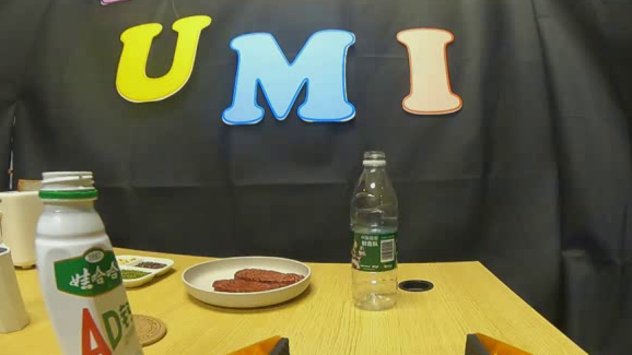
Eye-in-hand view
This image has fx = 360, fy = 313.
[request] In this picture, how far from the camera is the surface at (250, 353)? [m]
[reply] Approx. 0.126 m
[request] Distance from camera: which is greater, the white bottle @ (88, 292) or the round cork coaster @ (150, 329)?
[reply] The round cork coaster
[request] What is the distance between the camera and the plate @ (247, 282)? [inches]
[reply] Approx. 20.8 in
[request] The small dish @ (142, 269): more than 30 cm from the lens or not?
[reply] Yes
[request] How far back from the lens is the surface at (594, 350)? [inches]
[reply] Approx. 21.9 in
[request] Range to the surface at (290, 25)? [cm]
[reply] Approx. 95.5 cm
